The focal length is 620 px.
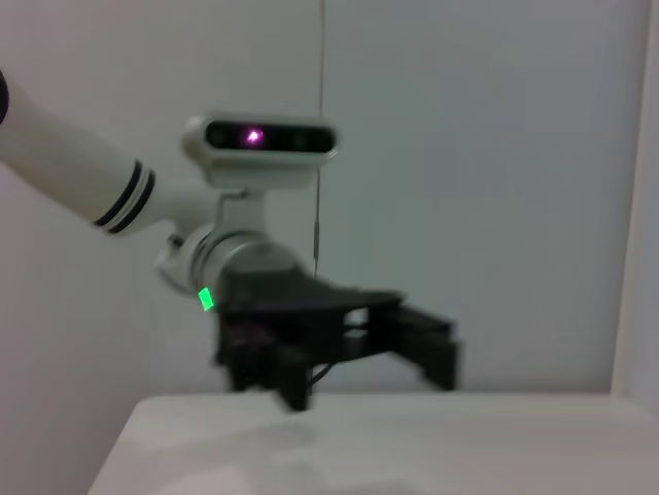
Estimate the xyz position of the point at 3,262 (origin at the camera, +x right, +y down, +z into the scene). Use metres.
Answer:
(-0.364, 0.015, 0.689)

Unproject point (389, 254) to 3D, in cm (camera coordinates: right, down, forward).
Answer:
(6.3, 0.6, 74.1)

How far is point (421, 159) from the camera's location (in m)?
0.727

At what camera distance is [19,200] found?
682 mm

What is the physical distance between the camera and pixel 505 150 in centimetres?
73.5

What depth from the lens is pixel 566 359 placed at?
2.574ft

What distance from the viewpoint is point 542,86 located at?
0.728 m

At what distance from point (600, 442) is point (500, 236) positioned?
24.9 centimetres

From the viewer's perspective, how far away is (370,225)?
733mm

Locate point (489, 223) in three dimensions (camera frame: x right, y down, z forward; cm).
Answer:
(18.3, -3.1, 74.8)

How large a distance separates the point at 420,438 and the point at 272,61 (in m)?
0.434

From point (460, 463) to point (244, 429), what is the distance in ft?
0.718

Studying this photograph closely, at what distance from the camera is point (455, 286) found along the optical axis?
75.6 centimetres

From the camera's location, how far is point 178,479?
0.547 meters

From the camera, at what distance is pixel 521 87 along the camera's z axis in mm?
725

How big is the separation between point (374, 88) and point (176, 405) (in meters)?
0.417

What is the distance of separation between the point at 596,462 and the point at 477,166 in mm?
340

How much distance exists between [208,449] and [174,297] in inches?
7.41
